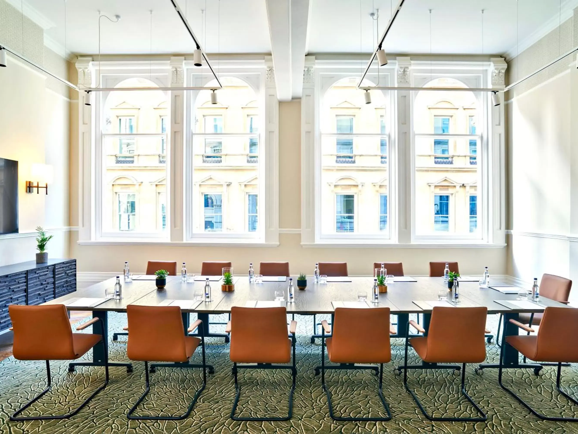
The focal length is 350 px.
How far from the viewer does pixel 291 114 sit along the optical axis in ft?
20.9

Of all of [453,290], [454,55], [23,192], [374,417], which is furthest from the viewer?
[454,55]

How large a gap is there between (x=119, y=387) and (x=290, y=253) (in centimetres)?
361

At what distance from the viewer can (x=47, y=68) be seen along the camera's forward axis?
6069mm

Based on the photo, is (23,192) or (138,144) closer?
(23,192)

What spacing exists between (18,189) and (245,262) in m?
3.56

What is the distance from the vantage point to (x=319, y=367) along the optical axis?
337cm

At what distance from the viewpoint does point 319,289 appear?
12.7 ft

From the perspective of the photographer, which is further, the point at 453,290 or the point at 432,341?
the point at 453,290

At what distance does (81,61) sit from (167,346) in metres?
6.03

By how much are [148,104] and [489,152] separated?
642 centimetres

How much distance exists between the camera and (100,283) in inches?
166

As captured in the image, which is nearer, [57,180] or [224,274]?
[224,274]

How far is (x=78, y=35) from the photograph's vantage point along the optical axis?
19.5 ft

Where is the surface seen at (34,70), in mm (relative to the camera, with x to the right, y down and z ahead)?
(-3866, -2235, 5527)

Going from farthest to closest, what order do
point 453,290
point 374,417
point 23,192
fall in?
point 23,192, point 453,290, point 374,417

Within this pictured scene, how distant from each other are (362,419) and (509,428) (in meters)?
1.08

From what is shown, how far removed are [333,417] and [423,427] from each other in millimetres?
670

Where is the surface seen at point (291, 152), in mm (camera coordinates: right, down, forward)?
(53, -1154, 6359)

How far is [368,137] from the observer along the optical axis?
651cm

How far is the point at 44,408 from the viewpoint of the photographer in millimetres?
2933

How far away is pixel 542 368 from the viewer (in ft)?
11.7

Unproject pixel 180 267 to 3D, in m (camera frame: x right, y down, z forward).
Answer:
(-1.97, 0.92, 6.50)
